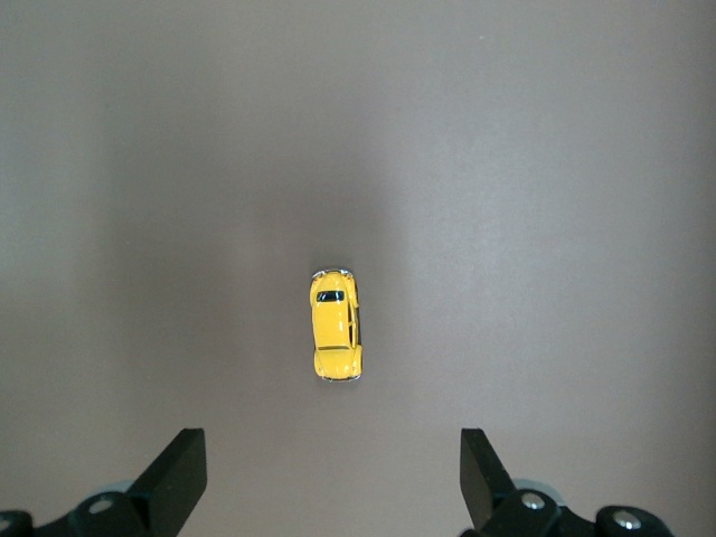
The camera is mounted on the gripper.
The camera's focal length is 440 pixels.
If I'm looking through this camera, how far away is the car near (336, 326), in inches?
16
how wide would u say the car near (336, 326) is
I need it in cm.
4
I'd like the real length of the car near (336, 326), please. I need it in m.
0.11
